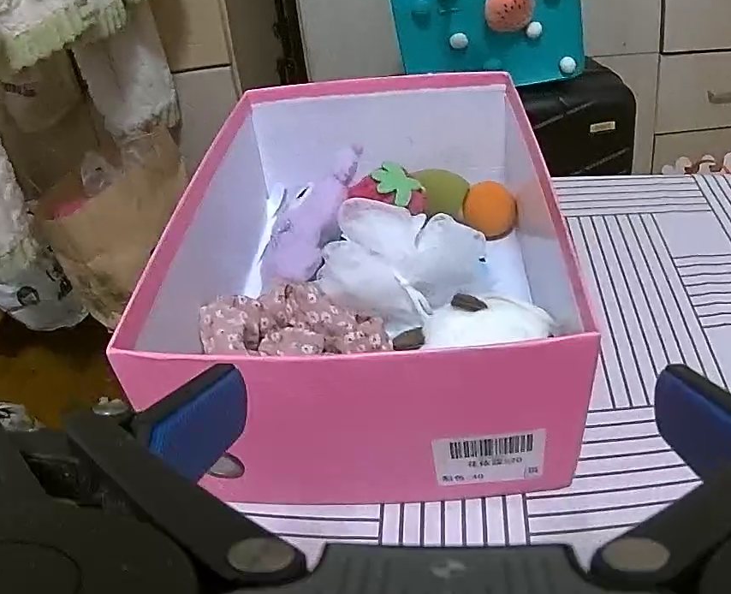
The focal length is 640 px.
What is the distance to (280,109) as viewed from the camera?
18.62 inches

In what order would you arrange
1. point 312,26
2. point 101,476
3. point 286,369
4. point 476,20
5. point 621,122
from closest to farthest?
1. point 101,476
2. point 286,369
3. point 476,20
4. point 621,122
5. point 312,26

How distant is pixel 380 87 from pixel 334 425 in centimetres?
28.5

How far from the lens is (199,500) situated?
76 mm

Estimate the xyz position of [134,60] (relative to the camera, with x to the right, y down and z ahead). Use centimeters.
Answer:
(-46.3, -44.6, 113.5)

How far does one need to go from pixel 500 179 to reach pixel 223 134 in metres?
0.219

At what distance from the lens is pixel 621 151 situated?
3.313ft

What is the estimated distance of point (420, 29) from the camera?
35.64 inches

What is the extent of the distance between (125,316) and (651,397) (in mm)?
278

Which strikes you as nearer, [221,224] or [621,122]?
[221,224]

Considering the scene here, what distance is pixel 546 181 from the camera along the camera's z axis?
1.055 ft

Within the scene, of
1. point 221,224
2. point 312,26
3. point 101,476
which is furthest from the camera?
point 312,26

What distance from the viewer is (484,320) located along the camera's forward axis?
0.295 meters

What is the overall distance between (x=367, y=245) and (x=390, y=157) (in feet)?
0.523

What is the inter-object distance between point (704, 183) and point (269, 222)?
37.3 centimetres

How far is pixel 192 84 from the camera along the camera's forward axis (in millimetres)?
1267

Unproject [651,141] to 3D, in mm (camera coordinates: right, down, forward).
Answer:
(610, -326, 1240)

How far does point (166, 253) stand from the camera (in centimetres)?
32.1

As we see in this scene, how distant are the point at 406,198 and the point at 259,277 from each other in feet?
0.404

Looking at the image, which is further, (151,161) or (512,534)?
(151,161)

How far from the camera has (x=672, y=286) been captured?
0.399 meters

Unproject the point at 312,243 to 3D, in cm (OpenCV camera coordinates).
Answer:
(-3.6, -3.5, 42.3)

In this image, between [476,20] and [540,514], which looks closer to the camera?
[540,514]
